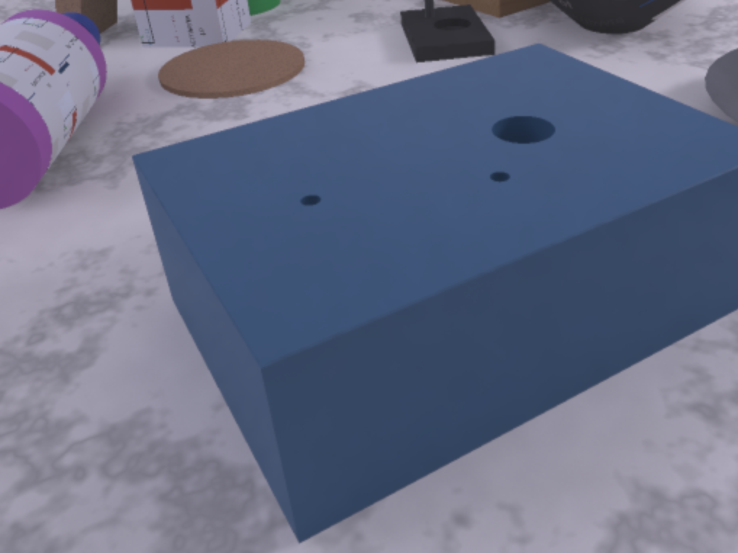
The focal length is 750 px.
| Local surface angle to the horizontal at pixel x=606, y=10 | 43 degrees |
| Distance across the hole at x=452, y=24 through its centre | 27 mm |
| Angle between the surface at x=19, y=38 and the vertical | 74 degrees |
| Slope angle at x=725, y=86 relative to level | 28 degrees |
